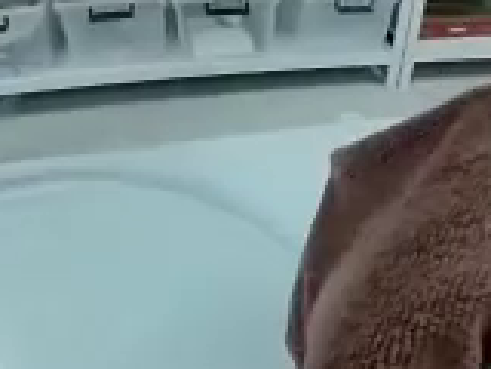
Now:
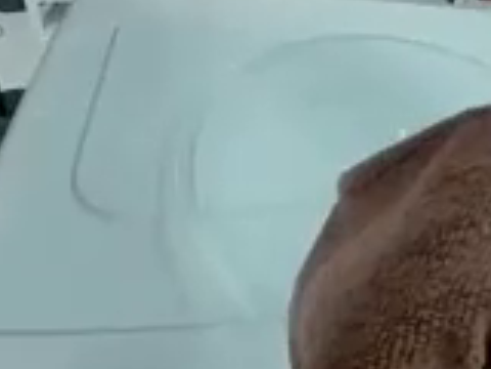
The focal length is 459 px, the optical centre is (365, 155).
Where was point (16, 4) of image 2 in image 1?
out of view
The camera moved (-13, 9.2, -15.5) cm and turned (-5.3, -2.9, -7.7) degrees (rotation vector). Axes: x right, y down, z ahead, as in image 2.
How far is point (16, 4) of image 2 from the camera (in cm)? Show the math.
Same point in image 1: out of view, so can't triangulate
Estimated depth ~ 179.8 cm
